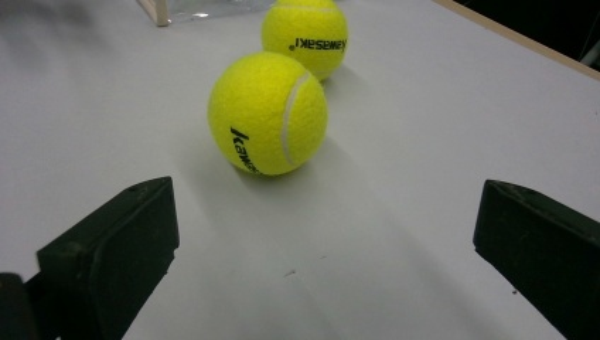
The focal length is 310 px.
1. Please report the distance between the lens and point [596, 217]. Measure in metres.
It's about 0.194 m away.
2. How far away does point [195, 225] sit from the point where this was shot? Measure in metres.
0.160 m.
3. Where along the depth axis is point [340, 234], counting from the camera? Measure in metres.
It's about 0.166 m away.
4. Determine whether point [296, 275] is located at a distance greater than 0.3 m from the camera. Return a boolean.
false
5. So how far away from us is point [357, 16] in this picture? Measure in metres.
Roughly 0.355 m.
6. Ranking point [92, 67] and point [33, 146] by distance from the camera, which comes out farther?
point [92, 67]
